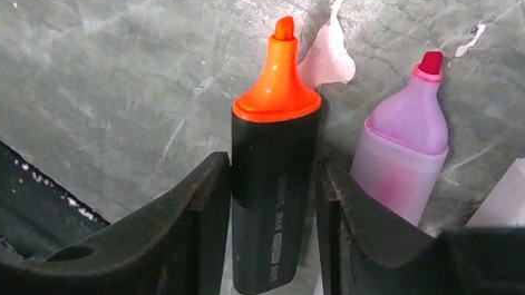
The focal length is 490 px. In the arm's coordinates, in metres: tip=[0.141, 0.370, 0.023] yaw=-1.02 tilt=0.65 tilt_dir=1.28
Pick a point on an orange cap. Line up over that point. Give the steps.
Orange cap: pixel (279, 99)
Where the gripper would land: (274, 168)
Gap right in the image ≈ 0.007 m
Gap up in the image ≈ 0.026 m
Image right, in the arm's axes = (cos(yaw), sin(yaw)) = (cos(-1.02), sin(-1.02)) = (0.523, -0.852)
Image up, in the arm's axes = (-sin(yaw), cos(yaw)) = (0.852, 0.523)
Move = gap right × image right + gap up × image up = 0.007 × (0.523, -0.852) + 0.026 × (0.852, 0.523) = (0.026, 0.008) m
New position = tip + move = (0.141, 0.370) + (0.026, 0.008) = (0.167, 0.378) m
Length of the move = √(0.026² + 0.008²) = 0.027 m
Lined up before the move (within 0.02 m)? 0.027 ≥ 0.02, so no
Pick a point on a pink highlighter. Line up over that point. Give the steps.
Pink highlighter: pixel (400, 154)
Where the gripper would land: (274, 168)
Gap right in the image ≈ 0.039 m
Gap up in the image ≈ 0.014 m
Image right, in the arm's axes = (cos(yaw), sin(yaw)) = (cos(-1.02), sin(-1.02)) = (0.523, -0.852)
Image up, in the arm's axes = (-sin(yaw), cos(yaw)) = (0.852, 0.523)
Move = gap right × image right + gap up × image up = 0.039 × (0.523, -0.852) + 0.014 × (0.852, 0.523) = (0.032, -0.026) m
New position = tip + move = (0.141, 0.370) + (0.032, -0.026) = (0.173, 0.344) m
Length of the move = √(0.032² + (-0.026)²) = 0.041 m
Lined up before the move (within 0.02 m)? 0.041 ≥ 0.02, so no
